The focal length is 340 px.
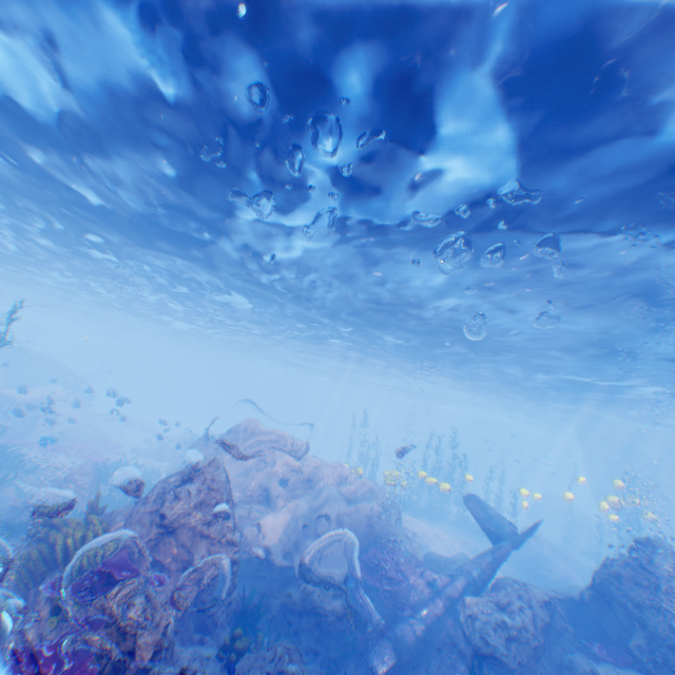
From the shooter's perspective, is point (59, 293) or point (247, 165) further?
point (59, 293)

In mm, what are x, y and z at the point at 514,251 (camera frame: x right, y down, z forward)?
(5598, -2724, 10695)

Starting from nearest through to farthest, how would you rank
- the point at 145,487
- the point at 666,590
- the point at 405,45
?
the point at 405,45 < the point at 666,590 < the point at 145,487

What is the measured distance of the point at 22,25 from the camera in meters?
6.93

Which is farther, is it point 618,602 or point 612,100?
point 618,602

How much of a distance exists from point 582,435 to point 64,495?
50.3 meters

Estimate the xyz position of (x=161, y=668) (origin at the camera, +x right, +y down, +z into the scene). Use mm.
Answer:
(-1985, 3737, 3814)

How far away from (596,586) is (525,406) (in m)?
31.9

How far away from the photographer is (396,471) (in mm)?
18281

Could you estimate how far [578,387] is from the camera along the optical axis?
25.5m

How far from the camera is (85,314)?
46.5 meters

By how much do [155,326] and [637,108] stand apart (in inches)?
1829

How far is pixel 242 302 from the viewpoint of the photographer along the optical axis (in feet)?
76.1

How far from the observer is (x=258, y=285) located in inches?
752

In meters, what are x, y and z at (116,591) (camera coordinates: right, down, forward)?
(-3.10, 3.56, 4.73)

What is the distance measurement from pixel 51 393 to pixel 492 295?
1353 inches

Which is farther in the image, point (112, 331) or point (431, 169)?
point (112, 331)

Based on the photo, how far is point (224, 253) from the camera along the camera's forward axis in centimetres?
1588

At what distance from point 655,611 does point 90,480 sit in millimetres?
21395

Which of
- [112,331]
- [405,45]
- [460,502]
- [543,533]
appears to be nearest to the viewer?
[405,45]

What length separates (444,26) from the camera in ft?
17.5

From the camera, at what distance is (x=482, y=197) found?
8.74 metres

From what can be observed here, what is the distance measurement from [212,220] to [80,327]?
68.9 metres
